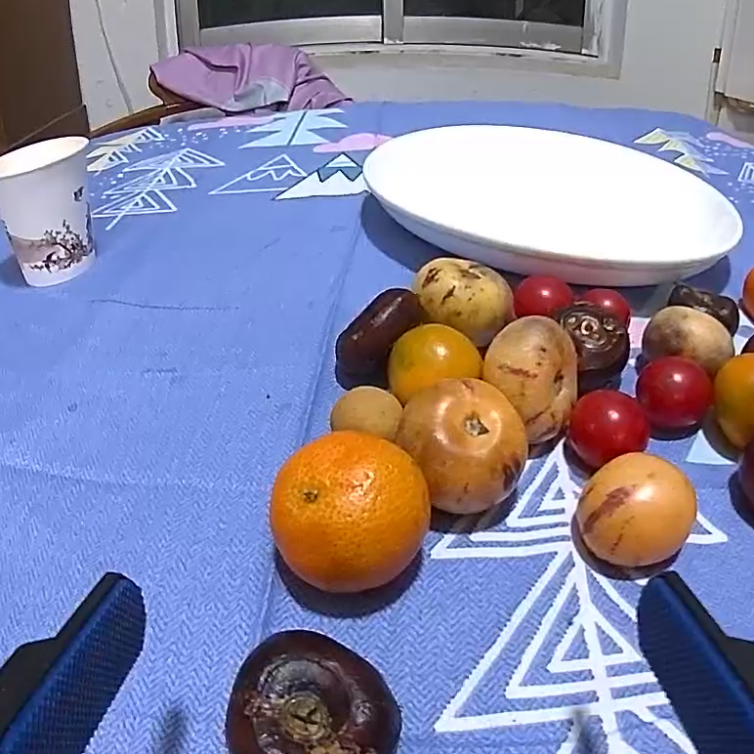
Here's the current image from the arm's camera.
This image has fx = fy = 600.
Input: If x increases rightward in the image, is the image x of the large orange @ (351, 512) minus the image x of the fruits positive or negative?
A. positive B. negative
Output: B. negative
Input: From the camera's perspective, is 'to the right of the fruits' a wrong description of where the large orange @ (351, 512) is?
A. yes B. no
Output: A. yes
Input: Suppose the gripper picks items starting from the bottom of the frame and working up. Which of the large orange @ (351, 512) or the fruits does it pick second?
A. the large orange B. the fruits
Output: B. the fruits
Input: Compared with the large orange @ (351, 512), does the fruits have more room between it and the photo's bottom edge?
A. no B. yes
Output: B. yes
